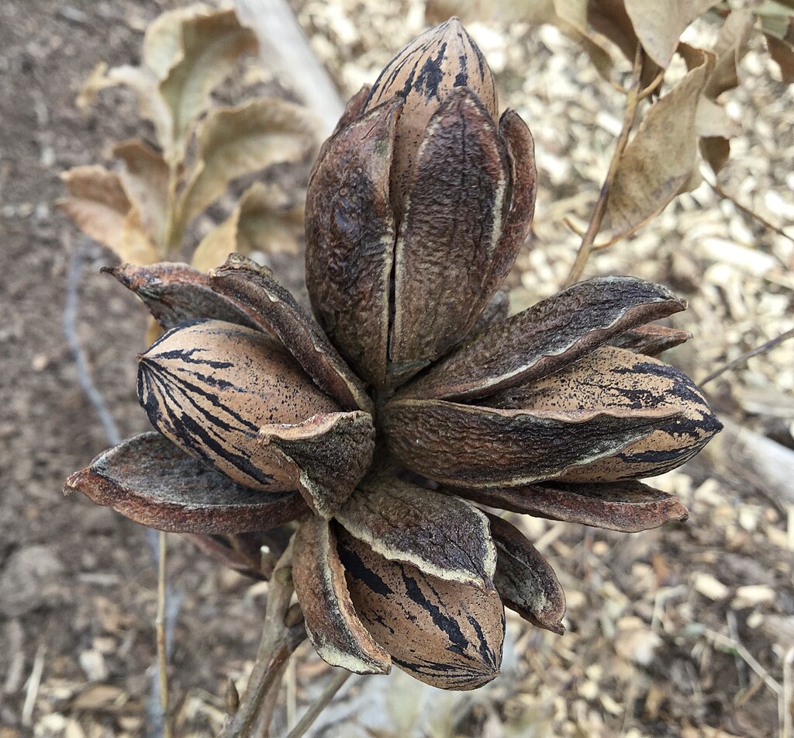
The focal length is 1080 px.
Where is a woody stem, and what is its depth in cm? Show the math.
Pixel: (610, 172)
Edge pixels: (574, 282), (641, 46)
Span in pixels = √((641 - 574)² + (282 - 46)²) = 245 px
Actual span ≈ 4.8 cm
Depth = focal length · actual span / span in pixels = 1080 · 4.8 / 245 = 21.2 cm
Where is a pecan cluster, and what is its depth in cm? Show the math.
Pixel: (405, 391)
Edge pixels: (329, 663), (476, 47)
Span in pixels = √((476 - 329)² + (663 - 47)²) = 633 px
Actual span ≈ 10.2 cm
Depth = focal length · actual span / span in pixels = 1080 · 10.2 / 633 = 17.4 cm
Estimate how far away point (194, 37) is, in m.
0.27
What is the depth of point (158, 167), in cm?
27.2
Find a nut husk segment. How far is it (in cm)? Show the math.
Pixel: (353, 238)
Edge pixels: (358, 119), (358, 372)
Span in pixels = 372 - 119 = 253 px
Actual span ≈ 4.2 cm
Depth = focal length · actual span / span in pixels = 1080 · 4.2 / 253 = 17.9 cm
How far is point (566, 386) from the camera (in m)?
0.17
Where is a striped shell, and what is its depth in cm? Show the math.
Pixel: (626, 394)
Edge pixels: (502, 393), (715, 432)
Span in pixels = √((715 - 502)² + (432 - 393)²) = 217 px
Actual span ≈ 3.5 cm
Depth = focal length · actual span / span in pixels = 1080 · 3.5 / 217 = 17.4 cm
